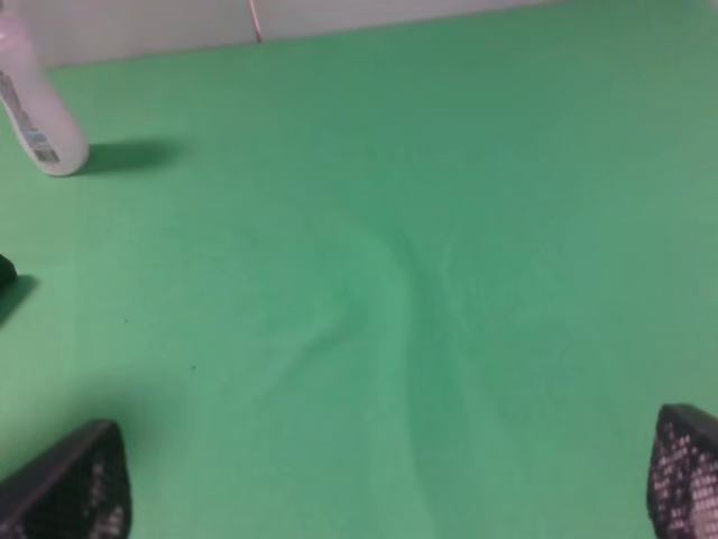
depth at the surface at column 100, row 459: 9.5 centimetres
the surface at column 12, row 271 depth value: 47.6 centimetres
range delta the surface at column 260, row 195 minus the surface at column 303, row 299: 6.9 centimetres
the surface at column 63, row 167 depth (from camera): 54.1 centimetres
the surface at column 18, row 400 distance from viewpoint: 41.3 centimetres
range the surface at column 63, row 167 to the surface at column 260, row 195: 16.2 centimetres
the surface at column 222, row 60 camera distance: 63.9 centimetres
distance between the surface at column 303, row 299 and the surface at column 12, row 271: 20.5 centimetres
